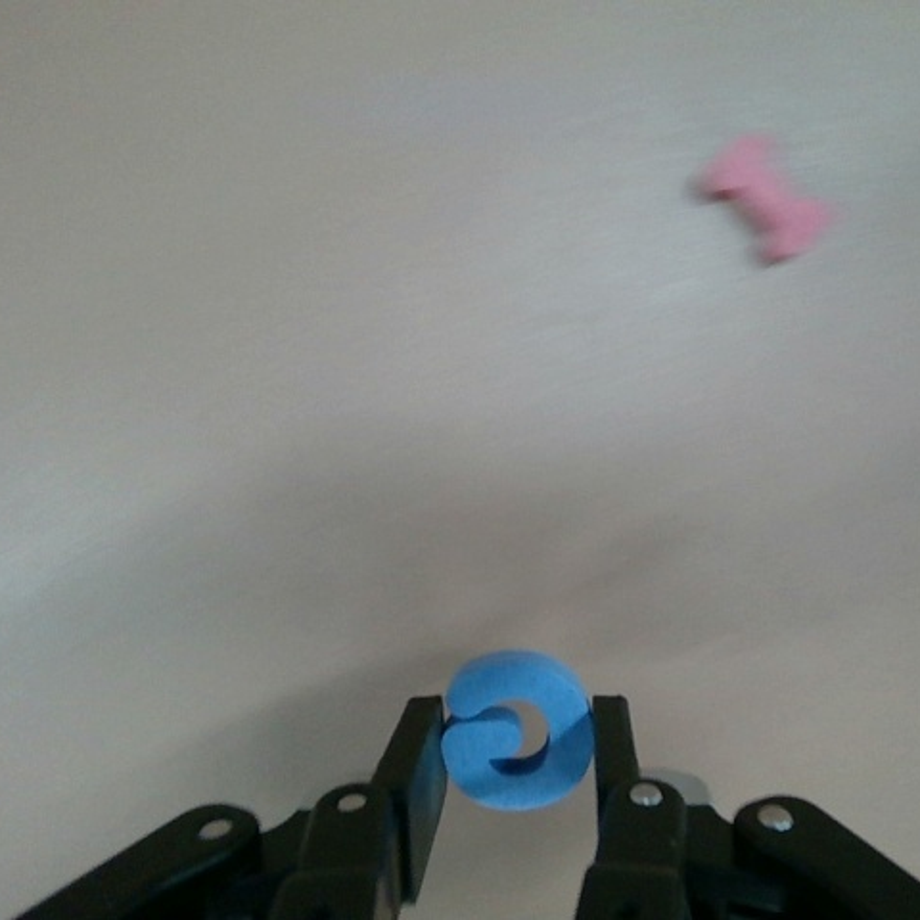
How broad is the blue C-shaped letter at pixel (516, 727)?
3.0 centimeters.
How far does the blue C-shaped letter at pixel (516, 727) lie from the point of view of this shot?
14.9 centimeters.
